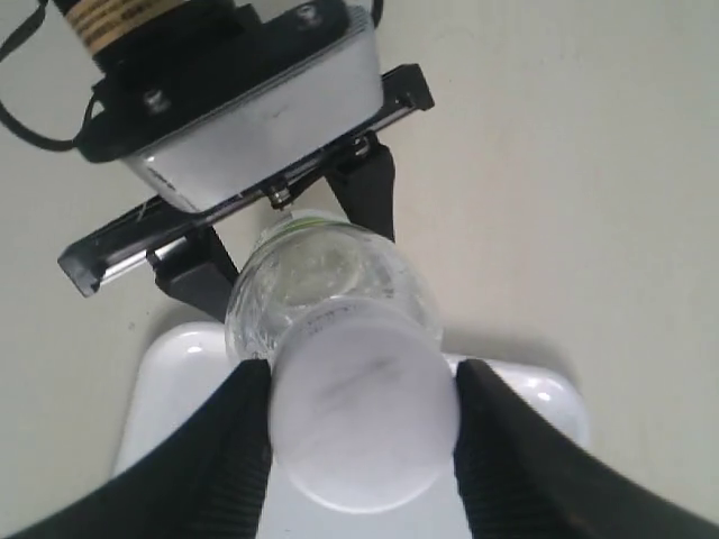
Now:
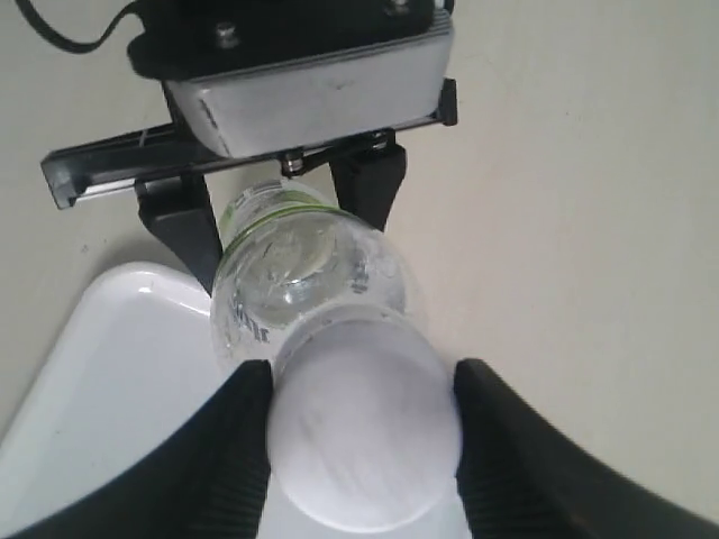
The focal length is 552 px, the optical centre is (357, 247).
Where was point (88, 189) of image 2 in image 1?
[107, 271]
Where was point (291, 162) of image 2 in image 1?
[278, 193]
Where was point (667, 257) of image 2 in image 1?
[709, 169]
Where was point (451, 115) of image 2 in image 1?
[424, 98]
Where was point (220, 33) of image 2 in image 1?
[149, 101]
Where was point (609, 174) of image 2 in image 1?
[622, 103]
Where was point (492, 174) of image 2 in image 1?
[499, 140]
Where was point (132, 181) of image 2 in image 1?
[144, 253]
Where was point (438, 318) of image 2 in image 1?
[484, 298]
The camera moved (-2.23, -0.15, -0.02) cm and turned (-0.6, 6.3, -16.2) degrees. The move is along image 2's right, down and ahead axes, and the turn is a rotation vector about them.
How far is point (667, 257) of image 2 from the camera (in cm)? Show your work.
Match in image 1: (709, 169)
Lens distortion: small
Without the rotation = (709, 169) rotated by (0.6, -6.3, 16.2) degrees = (638, 255)
Shift in x = 638 - 667 = -29 px
Pixels from centre = 638 - 357 = 281 px
Depth = (focal length * move right - pixels from centre * move ahead) / shift = (552 * (-2.23) - 281 * (-0.02)) / (-29) = (-1230.96 - (-5.62)) / (-29) = -1225.34 / (-29) = 42.3 cm
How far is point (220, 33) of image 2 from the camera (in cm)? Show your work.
Match in image 1: (149, 101)
Lens distortion: small
Without the rotation = (149, 101) rotated by (0.6, -6.3, 16.2) degrees = (130, 25)
Shift in x = 130 - 220 = -90 px
Pixels from centre = 130 - 357 = -227 px
Depth = (focal length * move right - pixels from centre * move ahead) / shift = (552 * (-2.23) - (-227) * (-0.02)) / (-90) = (-1230.96 - 4.54) / (-90) = -1235.5 / (-90) = 13.7 cm
